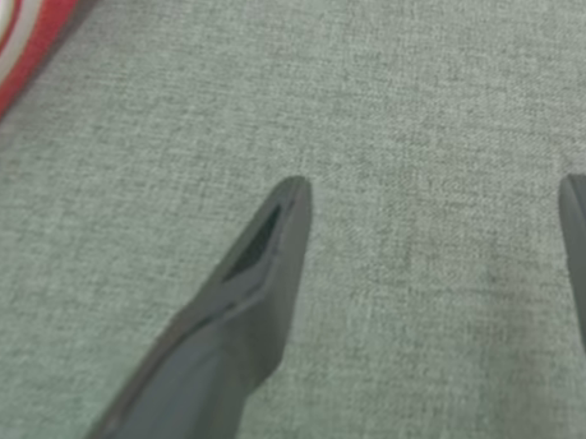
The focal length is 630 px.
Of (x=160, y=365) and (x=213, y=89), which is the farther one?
(x=213, y=89)

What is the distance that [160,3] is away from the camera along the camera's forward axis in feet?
0.55

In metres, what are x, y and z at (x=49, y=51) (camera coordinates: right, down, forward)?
(-0.058, -0.041, 0.160)

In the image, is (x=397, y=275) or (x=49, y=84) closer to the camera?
(x=397, y=275)

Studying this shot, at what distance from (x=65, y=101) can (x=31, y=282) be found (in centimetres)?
4.5

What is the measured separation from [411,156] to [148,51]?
7.1cm

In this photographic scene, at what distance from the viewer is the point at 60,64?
0.518 ft

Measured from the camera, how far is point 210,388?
7.6 centimetres

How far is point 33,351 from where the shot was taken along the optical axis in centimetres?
12.3

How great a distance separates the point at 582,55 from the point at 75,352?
5.41 inches

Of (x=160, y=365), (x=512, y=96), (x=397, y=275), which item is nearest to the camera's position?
(x=160, y=365)

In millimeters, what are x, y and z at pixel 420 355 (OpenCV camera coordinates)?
(24, 26, 116)

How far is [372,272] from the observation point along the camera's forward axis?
0.12m

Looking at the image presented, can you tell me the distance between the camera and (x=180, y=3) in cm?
16.9

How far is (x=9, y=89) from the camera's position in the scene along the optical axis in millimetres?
147

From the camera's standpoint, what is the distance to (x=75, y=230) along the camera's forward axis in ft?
0.44

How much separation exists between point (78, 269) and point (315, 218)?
4.6 centimetres

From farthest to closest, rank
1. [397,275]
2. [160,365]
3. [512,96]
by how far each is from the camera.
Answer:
[512,96] → [397,275] → [160,365]

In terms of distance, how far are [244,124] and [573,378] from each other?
0.294 feet

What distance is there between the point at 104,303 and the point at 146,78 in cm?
5.6

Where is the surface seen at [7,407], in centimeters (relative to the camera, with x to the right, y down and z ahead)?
(-4.8, 3.2, 11.9)

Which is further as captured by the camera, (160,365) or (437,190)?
(437,190)

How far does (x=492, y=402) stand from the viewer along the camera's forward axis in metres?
0.11
